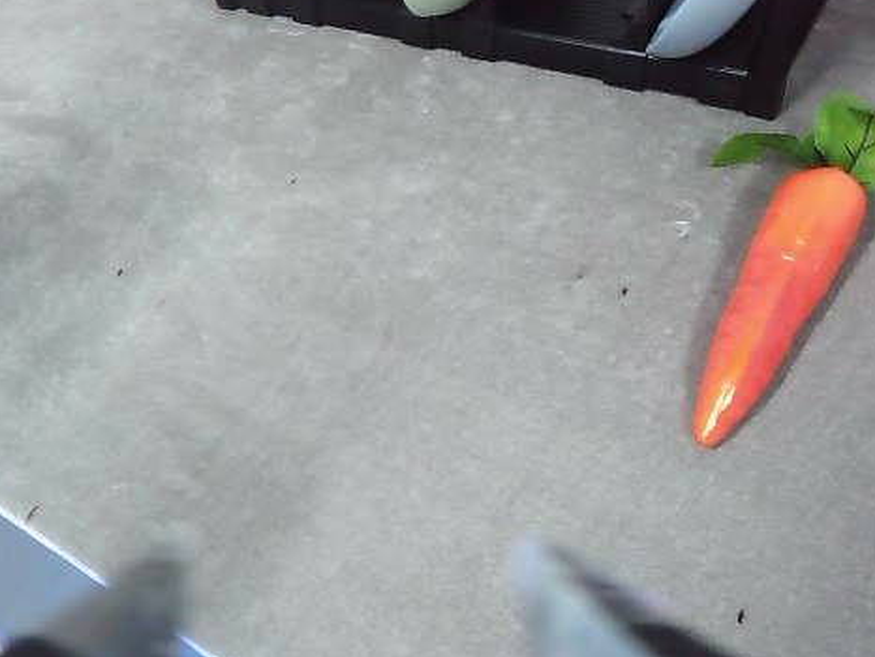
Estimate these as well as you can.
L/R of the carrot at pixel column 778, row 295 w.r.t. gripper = Right
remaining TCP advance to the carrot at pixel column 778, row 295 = 244 mm
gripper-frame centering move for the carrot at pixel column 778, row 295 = Right: 182 mm, down: 22 mm
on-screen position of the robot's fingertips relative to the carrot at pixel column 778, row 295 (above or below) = Below
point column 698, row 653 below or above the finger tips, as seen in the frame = Below
